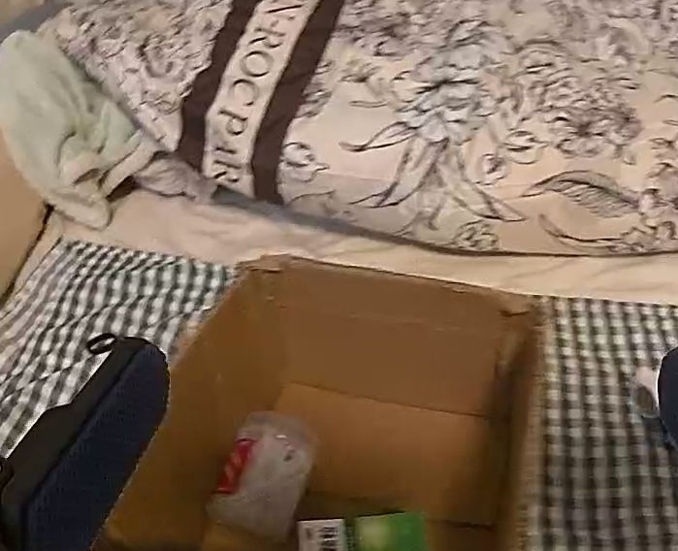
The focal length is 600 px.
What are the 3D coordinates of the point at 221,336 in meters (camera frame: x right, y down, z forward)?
(-0.085, 0.045, 0.429)

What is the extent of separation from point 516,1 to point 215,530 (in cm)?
68.7

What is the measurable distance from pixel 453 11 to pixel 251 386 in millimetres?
514

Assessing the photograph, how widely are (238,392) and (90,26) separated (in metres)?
0.54

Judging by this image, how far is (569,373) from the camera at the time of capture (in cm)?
52.6

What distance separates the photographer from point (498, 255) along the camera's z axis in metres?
0.67

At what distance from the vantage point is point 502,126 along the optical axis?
609mm

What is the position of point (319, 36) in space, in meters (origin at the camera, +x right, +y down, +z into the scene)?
(-0.025, -0.262, 0.626)

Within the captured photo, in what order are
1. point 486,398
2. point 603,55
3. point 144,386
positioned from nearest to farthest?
point 144,386 → point 486,398 → point 603,55

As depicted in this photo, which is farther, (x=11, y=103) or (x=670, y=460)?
(x=11, y=103)

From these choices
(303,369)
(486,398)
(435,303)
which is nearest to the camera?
(435,303)

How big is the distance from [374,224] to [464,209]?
3.99 inches

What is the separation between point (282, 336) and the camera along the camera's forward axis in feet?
1.66

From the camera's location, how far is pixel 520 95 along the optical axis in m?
0.62

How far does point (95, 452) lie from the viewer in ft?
0.29

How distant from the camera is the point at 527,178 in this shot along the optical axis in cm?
60.2

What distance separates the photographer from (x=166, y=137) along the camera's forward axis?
66.1 centimetres

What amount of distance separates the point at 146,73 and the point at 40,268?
0.27 meters

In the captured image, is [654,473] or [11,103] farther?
[11,103]

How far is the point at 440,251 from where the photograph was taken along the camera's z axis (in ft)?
2.24

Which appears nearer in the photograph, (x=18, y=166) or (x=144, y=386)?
(x=144, y=386)

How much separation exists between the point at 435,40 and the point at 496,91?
0.331 ft

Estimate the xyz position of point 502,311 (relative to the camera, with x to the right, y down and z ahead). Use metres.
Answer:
(0.113, 0.027, 0.406)
